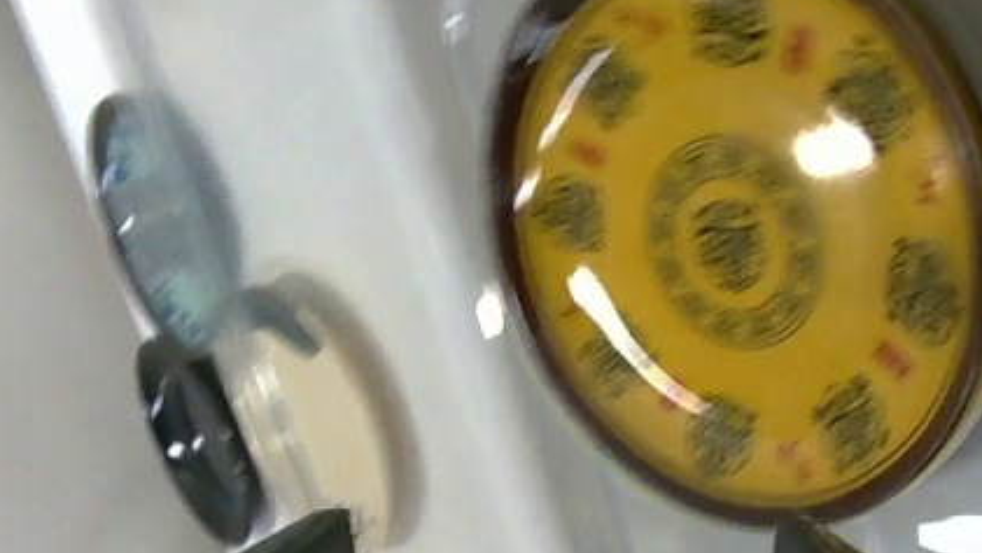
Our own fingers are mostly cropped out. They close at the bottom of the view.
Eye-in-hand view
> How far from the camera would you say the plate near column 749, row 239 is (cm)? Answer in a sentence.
Measured from the camera, the plate near column 749, row 239 is 22.8 centimetres away.
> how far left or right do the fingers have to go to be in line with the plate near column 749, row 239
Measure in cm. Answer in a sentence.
The lateral move that lines the hand up with the plate near column 749, row 239 is 4.4 centimetres right.
